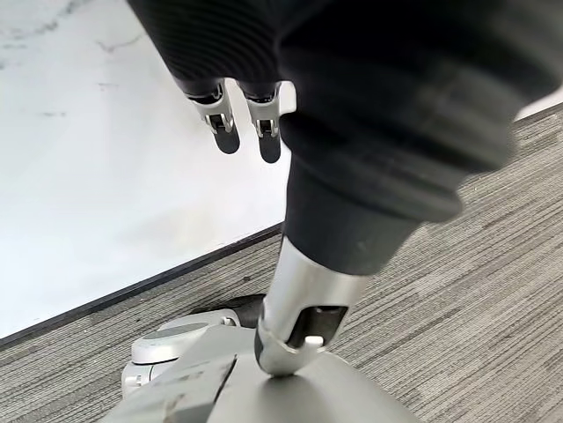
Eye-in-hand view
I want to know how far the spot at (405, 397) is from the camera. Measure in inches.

22.7

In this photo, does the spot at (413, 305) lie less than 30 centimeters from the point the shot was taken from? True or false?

false

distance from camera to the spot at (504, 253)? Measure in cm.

67.9

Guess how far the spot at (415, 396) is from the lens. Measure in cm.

58.2

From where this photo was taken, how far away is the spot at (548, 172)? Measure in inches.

29.4

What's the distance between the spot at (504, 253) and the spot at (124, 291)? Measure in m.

0.865

